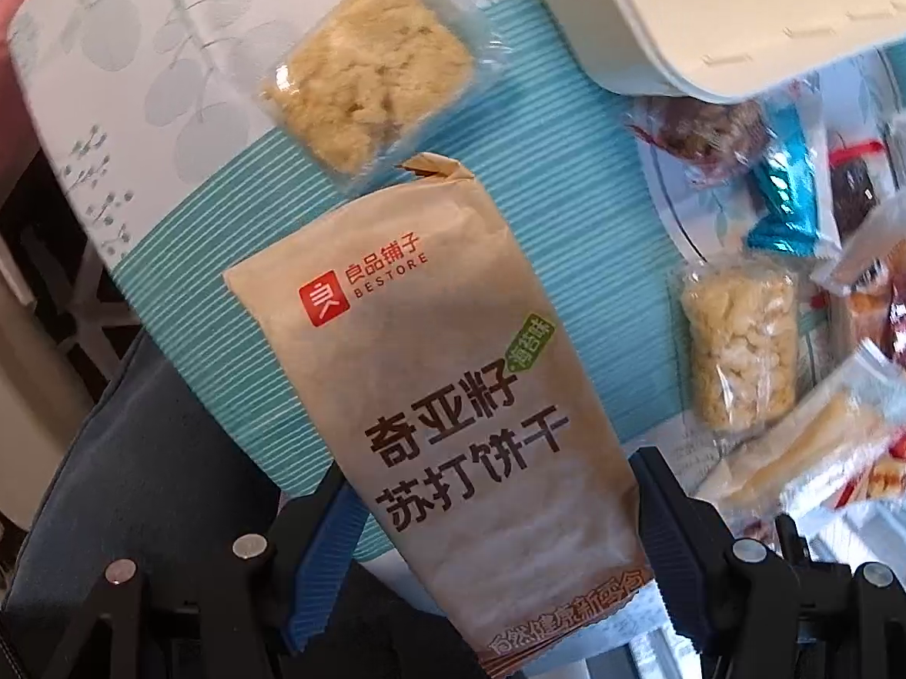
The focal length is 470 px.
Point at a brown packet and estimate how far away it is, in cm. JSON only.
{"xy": [409, 322], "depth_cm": 9.1}
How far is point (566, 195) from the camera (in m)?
0.20
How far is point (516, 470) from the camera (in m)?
0.10
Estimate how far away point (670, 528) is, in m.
0.08
